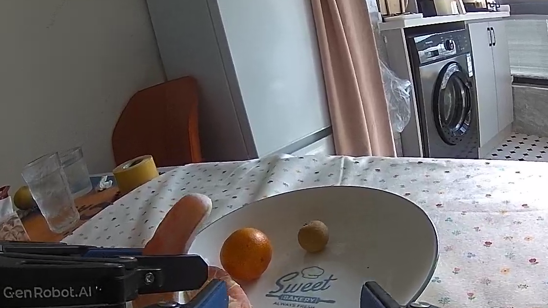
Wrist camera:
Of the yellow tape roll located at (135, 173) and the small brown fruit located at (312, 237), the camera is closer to the small brown fruit.
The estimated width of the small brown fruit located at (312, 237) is 0.03 metres.
